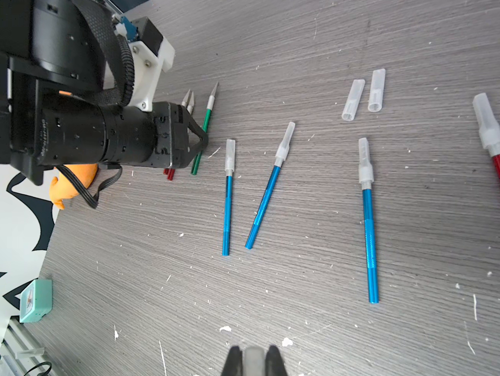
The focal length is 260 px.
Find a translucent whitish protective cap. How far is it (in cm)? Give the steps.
Pixel: (358, 86)
Edge pixels: (346, 120), (359, 79)
Size in the image = √((359 − 346)² + (120 − 79)²) = 43 px
True size ≈ 4.4 cm
Depth = focal length × true size / size in the image = 260 × 4.4 / 43 = 26.6 cm
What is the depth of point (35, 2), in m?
0.168
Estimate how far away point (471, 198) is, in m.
0.204
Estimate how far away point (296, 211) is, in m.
0.282
